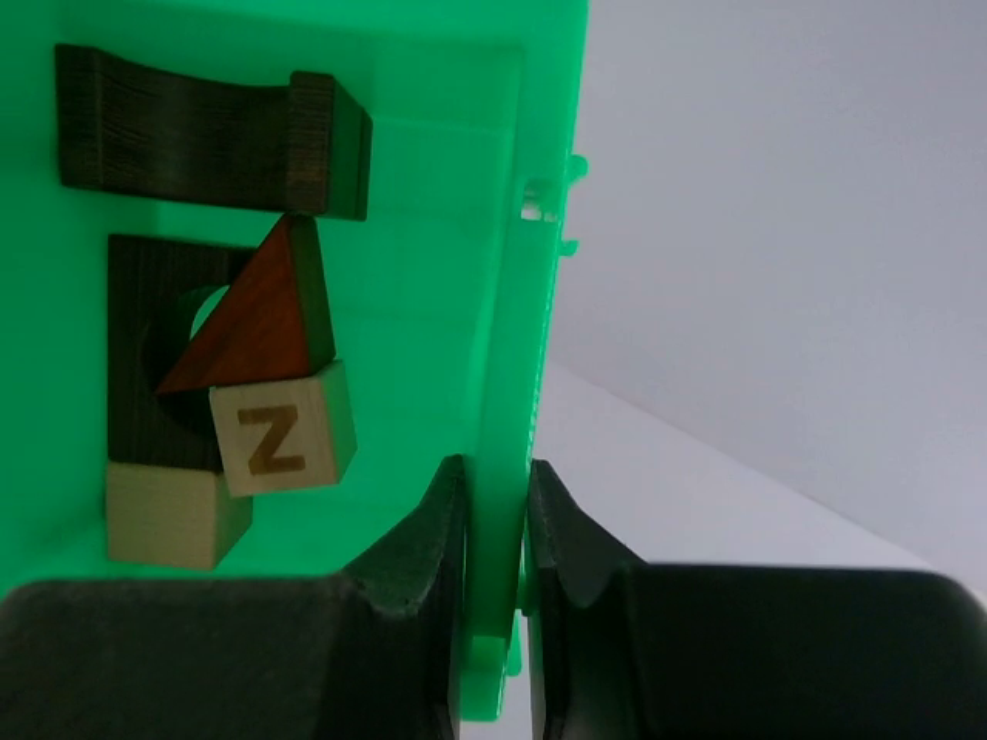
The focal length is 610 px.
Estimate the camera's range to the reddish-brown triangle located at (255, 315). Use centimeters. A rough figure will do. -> 17 centimeters
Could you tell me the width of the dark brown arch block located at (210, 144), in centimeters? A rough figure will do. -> 3 centimeters
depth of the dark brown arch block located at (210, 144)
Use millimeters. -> 163 millimeters
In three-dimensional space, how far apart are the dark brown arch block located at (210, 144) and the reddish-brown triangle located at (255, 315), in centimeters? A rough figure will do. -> 5 centimeters
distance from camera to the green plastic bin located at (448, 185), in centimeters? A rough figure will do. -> 20 centimeters
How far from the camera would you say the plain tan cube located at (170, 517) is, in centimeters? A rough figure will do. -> 18 centimeters
